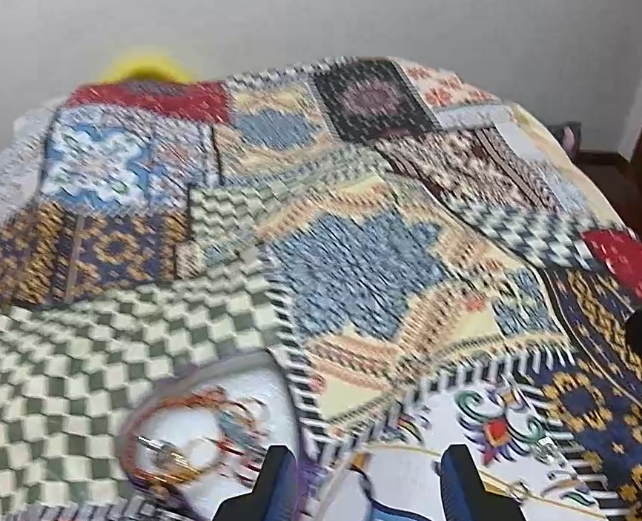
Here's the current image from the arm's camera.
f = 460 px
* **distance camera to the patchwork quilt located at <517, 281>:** 27.2cm
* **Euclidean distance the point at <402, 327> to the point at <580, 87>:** 187.5cm
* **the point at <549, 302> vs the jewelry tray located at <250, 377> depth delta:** 4.3cm
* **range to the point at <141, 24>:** 110.3cm
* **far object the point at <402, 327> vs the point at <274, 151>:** the point at <274, 151>
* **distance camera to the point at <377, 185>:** 39.6cm
